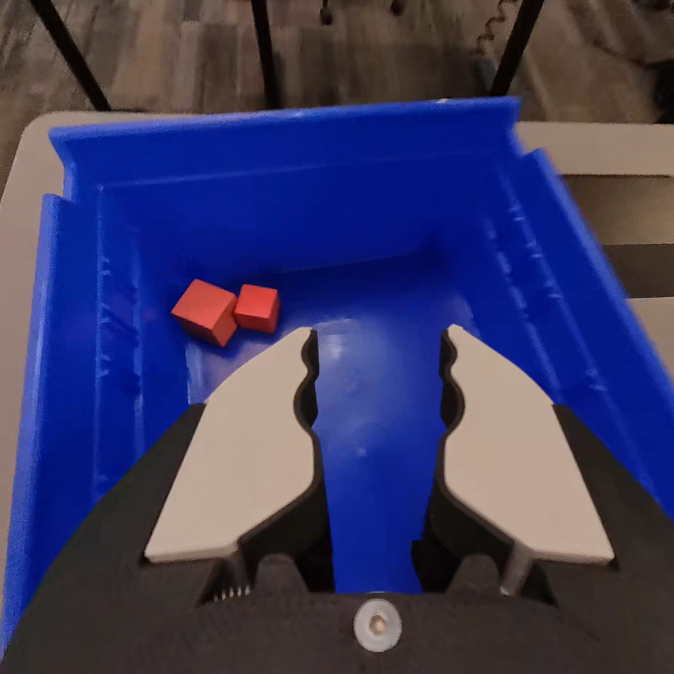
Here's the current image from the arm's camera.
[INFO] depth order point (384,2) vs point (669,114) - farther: point (384,2)
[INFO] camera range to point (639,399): 13.5 cm
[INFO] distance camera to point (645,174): 31.6 cm
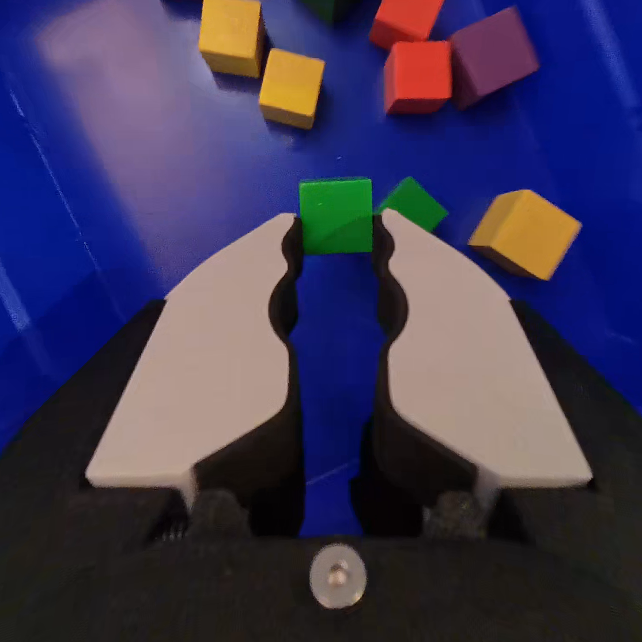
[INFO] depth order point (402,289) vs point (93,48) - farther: point (93,48)
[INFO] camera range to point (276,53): 15.3 cm
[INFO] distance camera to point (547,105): 16.3 cm
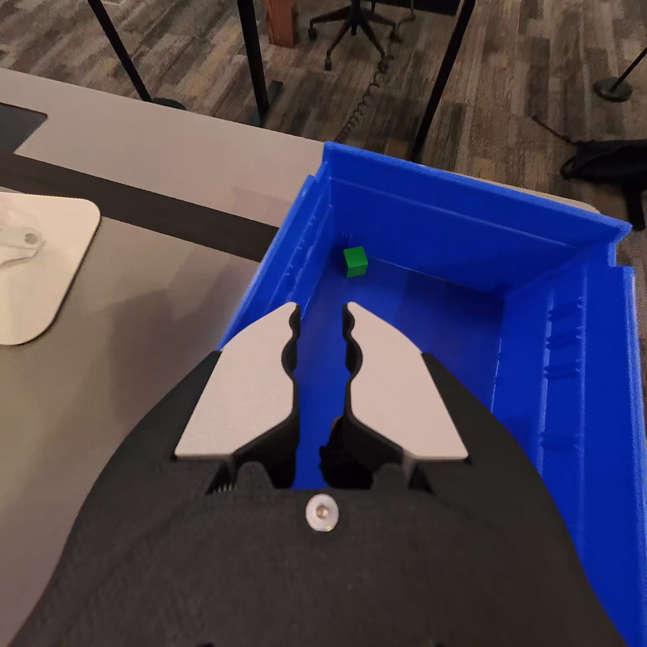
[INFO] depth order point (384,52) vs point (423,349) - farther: point (384,52)
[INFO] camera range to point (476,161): 169.6 cm
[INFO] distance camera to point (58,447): 21.8 cm
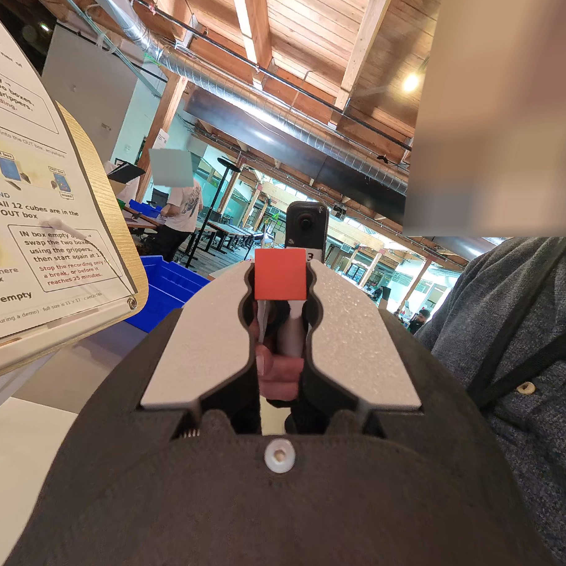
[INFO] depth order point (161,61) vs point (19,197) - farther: point (161,61)
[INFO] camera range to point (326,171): 420.3 cm
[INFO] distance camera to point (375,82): 307.3 cm
